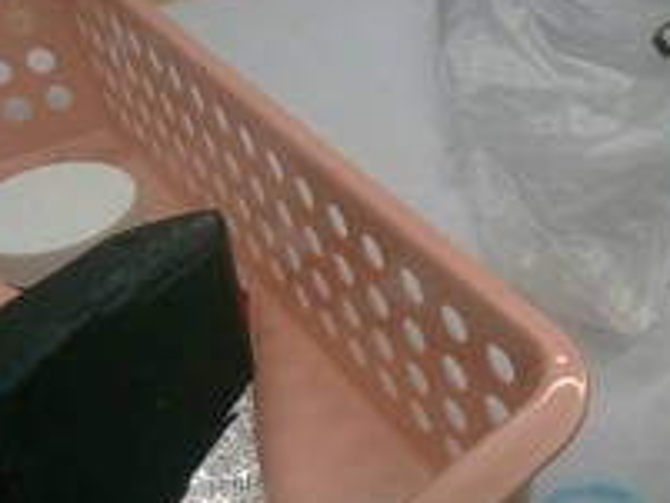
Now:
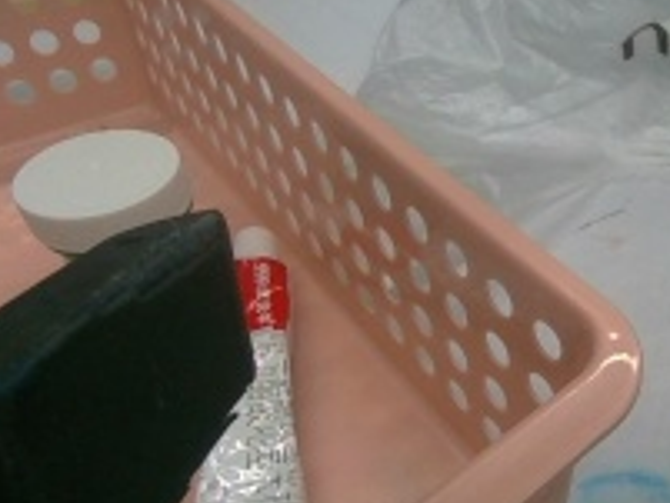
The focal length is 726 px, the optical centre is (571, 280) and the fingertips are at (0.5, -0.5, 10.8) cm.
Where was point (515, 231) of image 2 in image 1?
[465, 258]
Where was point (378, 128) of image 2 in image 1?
[327, 158]
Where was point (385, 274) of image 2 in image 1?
[345, 300]
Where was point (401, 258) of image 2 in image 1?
[360, 284]
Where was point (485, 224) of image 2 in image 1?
[436, 252]
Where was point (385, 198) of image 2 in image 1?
[341, 226]
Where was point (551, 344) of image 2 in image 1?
[504, 368]
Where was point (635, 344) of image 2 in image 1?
[582, 368]
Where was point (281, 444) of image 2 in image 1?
[245, 471]
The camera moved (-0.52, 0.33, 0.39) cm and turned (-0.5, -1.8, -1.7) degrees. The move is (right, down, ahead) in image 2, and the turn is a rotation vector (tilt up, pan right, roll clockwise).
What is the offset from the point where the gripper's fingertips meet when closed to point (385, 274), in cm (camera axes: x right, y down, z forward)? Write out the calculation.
Match in image 1: (345, 300)
Lens distortion: small, but the point shifts too little to triangulate reliably
Depth by eye ≈ 19.3 cm
Right of the camera = (x - centre x) · depth / focal length = (385 - 571) · 19.3 / 726 = -4.9 cm
Down from the camera = (y - centre y) · depth / focal length = (274 - 280) · 19.3 / 726 = -0.2 cm
Offset = (right, down, depth) - fingertips = (-4.9, -0.2, 19.3) - (0.5, -0.5, 10.8) = (-5.4, 0.3, 8.5) cm
Between the fingers? no
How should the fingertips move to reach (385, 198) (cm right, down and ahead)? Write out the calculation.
Match in image 1: (341, 226)
Lens distortion: small
With the camera's turn undone = (341, 226) rotated by (0.5, 1.8, 1.7) degrees = (367, 214)
Disparity in x = 367 - 385 = -18 px
Pixels from centre = 367 - 571 = -204 px
Depth = (focal length · move right - pixels from centre · move ahead) / disparity = (726 · (-0.52) - (-204) · 0.39) / (-18) = (-377.52 - (-79.56)) / (-18) = -297.96 / (-18) = 16.6 cm
Right of the camera = (x - centre x) · depth / focal length = (385 - 571) · 16.6 / 726 = -4.3 cm
Down from the camera = (y - centre y) · depth / focal length = (198 - 280) · 16.6 / 726 = -1.9 cm
Offset = (right, down, depth) - fingertips = (-4.3, -1.9, 16.6) - (0.5, -0.5, 10.8) = (-4.8, -1.4, 5.8) cm
Between the fingers? no
